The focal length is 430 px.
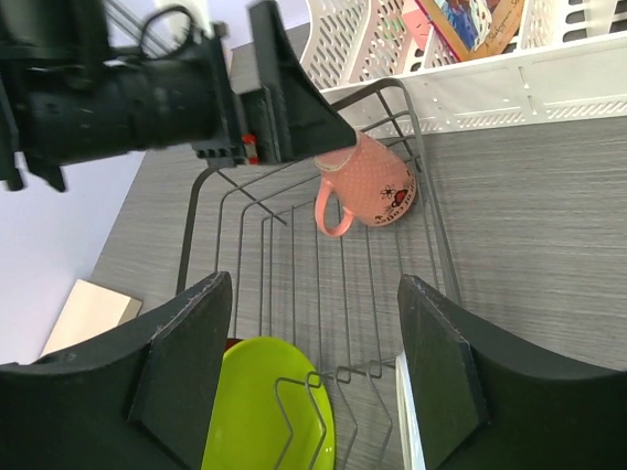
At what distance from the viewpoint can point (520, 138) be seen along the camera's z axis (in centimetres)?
39.0

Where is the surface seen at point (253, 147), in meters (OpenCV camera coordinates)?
(-0.040, -0.058, 0.289)

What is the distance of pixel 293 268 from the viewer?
1.594 feet

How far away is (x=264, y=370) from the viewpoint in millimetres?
339

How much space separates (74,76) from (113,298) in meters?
0.49

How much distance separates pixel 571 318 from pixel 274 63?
27.3 centimetres

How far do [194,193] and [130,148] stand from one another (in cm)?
20.8

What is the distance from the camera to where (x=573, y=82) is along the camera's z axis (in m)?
0.33

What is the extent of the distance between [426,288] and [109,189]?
801mm

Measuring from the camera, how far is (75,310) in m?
0.72

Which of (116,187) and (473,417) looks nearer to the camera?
(473,417)

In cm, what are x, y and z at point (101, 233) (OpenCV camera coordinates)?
(-39.2, -0.3, 79.9)

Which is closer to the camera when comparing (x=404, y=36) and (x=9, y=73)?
(x=9, y=73)

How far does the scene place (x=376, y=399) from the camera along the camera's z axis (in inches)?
14.55

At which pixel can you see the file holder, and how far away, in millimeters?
(539,79), 338 millimeters

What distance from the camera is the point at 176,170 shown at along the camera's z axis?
2.413ft

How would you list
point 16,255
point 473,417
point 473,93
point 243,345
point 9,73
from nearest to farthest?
point 473,417, point 9,73, point 243,345, point 473,93, point 16,255

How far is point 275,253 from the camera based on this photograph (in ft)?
1.69
